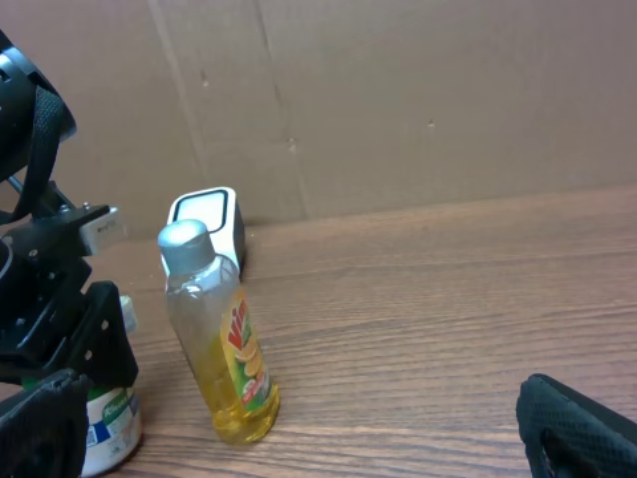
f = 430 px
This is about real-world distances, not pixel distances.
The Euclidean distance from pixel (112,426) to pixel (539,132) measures 0.556 meters.
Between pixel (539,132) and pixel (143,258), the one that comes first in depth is pixel (539,132).
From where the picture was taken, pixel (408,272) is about 0.469 meters away.
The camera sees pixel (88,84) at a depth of 0.621 meters.
